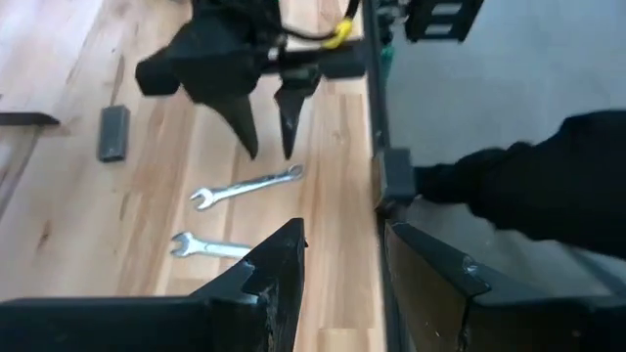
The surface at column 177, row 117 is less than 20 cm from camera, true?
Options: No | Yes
No

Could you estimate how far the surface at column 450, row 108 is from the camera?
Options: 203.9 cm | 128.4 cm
128.4 cm

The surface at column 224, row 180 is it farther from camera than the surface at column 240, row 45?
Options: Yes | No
Yes

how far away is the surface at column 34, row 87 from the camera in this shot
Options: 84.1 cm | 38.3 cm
38.3 cm

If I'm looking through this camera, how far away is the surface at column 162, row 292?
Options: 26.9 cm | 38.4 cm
26.9 cm

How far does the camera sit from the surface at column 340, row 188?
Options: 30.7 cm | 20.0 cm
30.7 cm

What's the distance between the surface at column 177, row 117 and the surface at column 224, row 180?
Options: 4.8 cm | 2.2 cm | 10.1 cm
10.1 cm

